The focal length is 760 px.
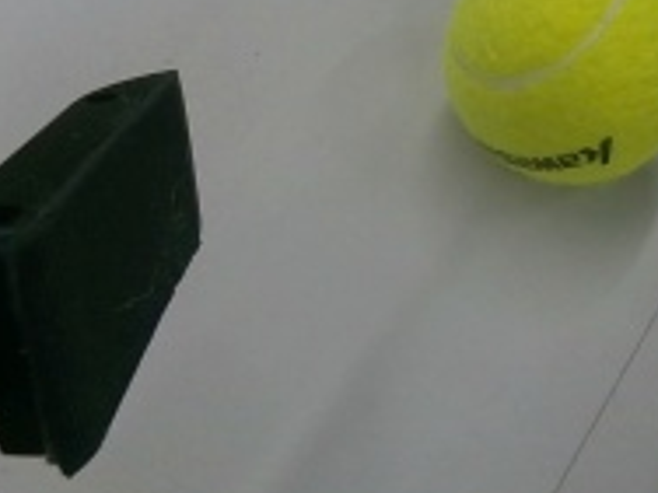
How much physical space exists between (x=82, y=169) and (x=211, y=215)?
0.124m

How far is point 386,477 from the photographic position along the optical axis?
17.7cm

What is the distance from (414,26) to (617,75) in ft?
0.291

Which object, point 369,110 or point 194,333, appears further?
point 369,110

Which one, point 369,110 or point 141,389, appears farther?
point 369,110

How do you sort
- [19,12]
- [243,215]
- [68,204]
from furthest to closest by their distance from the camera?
[19,12] > [243,215] > [68,204]

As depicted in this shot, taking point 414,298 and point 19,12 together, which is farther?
point 19,12

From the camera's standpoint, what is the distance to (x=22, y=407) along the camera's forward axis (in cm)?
7.9

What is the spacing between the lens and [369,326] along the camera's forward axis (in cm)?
19.2

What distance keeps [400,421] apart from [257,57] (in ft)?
0.370

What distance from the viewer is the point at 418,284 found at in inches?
7.74

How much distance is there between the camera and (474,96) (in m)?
0.180

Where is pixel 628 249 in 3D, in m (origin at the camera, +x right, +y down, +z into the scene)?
(0.083, 0.001, 0.201)

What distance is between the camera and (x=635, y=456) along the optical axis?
17.8 cm

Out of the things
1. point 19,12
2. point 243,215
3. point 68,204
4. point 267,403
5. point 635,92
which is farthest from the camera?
point 19,12

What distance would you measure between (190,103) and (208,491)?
10.4 cm

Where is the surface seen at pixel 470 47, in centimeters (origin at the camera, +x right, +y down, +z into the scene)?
(3.4, -4.8, 17.6)

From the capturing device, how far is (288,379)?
186mm

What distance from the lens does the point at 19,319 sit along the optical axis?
74 millimetres

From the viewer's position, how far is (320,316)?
0.633 feet

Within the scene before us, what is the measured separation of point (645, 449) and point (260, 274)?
0.341 feet

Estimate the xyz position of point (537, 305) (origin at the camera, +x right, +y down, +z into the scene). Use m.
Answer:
(0.054, 0.016, 0.194)

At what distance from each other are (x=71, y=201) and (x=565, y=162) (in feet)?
0.422
